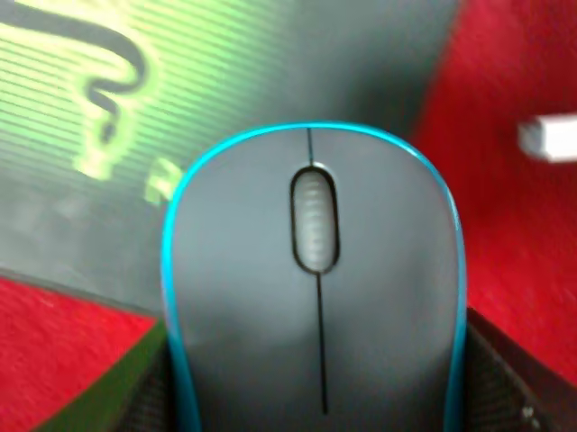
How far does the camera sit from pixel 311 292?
0.315 feet

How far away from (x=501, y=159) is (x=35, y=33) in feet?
0.610

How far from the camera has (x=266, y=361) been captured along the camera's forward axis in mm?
93

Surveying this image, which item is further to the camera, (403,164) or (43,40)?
(43,40)

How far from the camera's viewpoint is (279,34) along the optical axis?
0.204m

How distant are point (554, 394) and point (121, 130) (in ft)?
0.574

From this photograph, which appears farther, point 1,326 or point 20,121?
point 1,326

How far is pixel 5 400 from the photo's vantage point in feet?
0.814

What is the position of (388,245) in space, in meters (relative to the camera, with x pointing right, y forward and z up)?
(0.017, 0.099, -0.005)

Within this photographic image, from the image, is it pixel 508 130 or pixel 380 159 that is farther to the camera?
pixel 508 130

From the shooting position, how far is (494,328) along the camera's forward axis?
0.112 m

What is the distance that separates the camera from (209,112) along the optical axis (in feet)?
0.694

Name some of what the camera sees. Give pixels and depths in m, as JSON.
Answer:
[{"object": "grey mouse", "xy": [315, 271], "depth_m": 0.097}, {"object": "green snake logo", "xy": [100, 81], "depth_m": 0.205}]

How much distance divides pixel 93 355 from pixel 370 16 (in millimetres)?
184

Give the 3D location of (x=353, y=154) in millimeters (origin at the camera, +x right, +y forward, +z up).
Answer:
(11, 104, 12)

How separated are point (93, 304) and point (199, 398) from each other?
0.521ft

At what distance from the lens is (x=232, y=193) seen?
0.334 ft

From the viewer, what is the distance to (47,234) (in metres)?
0.223
